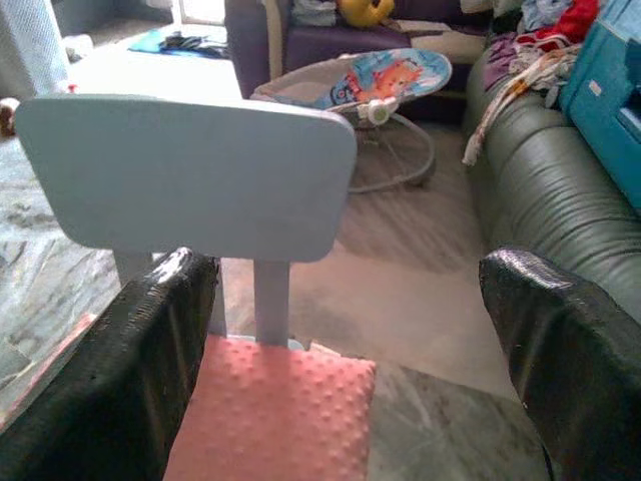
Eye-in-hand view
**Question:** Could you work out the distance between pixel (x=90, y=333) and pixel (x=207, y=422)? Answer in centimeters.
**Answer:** The distance is about 46.8 centimetres.

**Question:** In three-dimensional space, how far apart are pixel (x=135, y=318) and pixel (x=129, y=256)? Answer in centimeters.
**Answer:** About 53.5 centimetres apart.

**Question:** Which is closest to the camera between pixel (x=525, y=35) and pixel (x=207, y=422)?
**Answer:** Closer: pixel (x=207, y=422)

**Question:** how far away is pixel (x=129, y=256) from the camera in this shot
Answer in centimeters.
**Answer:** The camera is 54.7 centimetres from pixel (x=129, y=256).

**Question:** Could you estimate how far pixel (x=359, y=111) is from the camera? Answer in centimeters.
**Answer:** Close to 126.5 centimetres.

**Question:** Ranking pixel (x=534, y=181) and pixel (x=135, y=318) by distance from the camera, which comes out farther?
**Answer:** Farther: pixel (x=534, y=181)

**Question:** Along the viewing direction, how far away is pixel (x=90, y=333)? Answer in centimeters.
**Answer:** About 6.4 centimetres from the camera.

